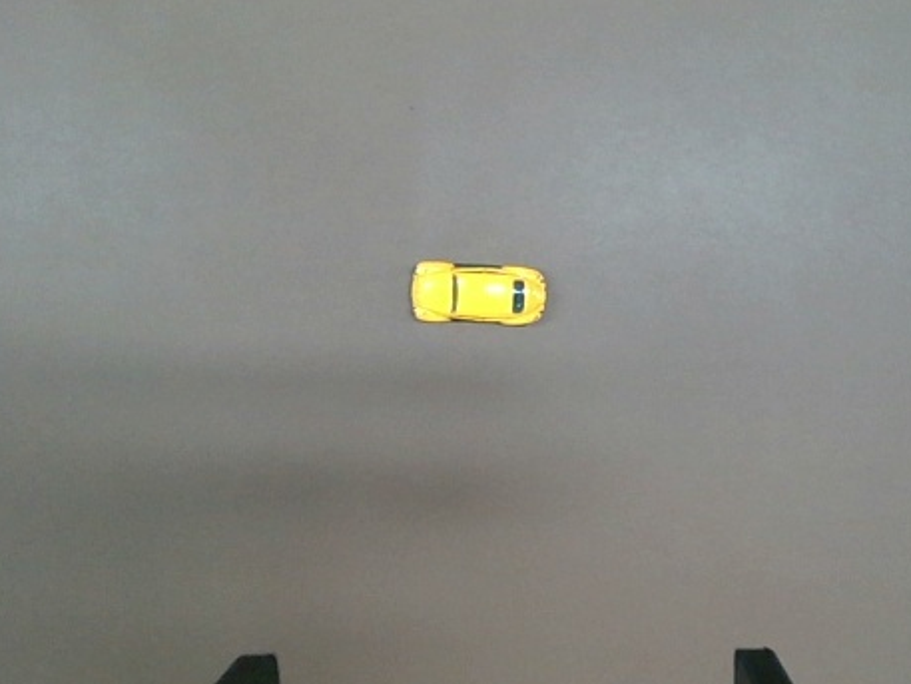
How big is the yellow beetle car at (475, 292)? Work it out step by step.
Actual size ≈ 10.2 cm
Opposite edges: (411, 291), (544, 295)
Size in pixels = √((544 - 411)² + (295 - 291)²) = 133 px
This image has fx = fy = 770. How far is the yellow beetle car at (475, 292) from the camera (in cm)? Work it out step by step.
Distance from the camera = focal length · actual size / size in pixels = 770 · 10.2 / 133 = 59.1 cm
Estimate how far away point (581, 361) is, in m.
0.631
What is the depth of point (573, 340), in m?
0.628
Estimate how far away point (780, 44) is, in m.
0.595
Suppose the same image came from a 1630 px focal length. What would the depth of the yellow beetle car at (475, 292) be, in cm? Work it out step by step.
Distance from the camera = focal length · actual size / size in pixels = 1630 · 10.2 / 133 = 125.0 cm
